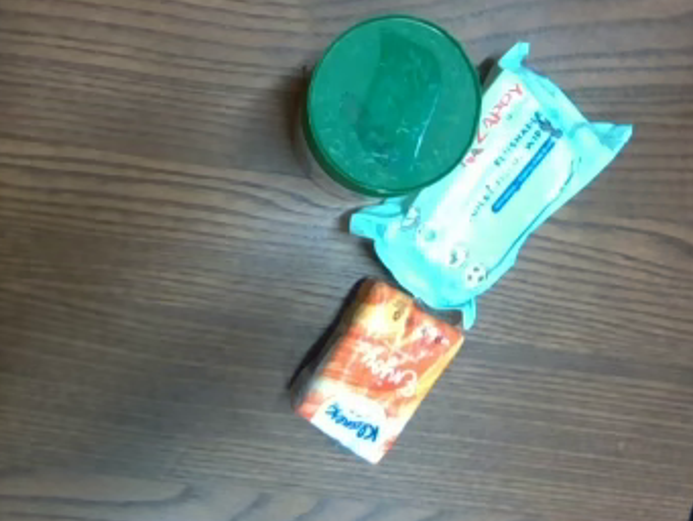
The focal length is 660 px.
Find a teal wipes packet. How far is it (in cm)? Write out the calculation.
Pixel: (446, 230)
Endpoints: (400, 284), (562, 93)
Span in pixels = √((562 − 400)² + (284 − 93)²) = 250 px
Actual span ≈ 11.7 cm
Distance from the camera = focal length × actual span / span in pixels = 660 × 11.7 / 250 = 30.9 cm
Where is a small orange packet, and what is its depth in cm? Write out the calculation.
Pixel: (393, 346)
Endpoints: (331, 435), (417, 306)
Span in pixels = √((417 − 331)² + (435 − 306)²) = 155 px
Actual span ≈ 7.2 cm
Distance from the camera = focal length × actual span / span in pixels = 660 × 7.2 / 155 = 30.7 cm
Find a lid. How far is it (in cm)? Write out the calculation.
Pixel: (393, 112)
Endpoints: (375, 196), (411, 16)
Span in pixels = √((411 − 375)² + (196 − 16)²) = 184 px
Actual span ≈ 6.6 cm
Distance from the camera = focal length × actual span / span in pixels = 660 × 6.6 / 184 = 23.7 cm
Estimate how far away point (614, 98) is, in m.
0.333
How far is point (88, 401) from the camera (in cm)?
33.2
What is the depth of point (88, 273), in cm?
32.7
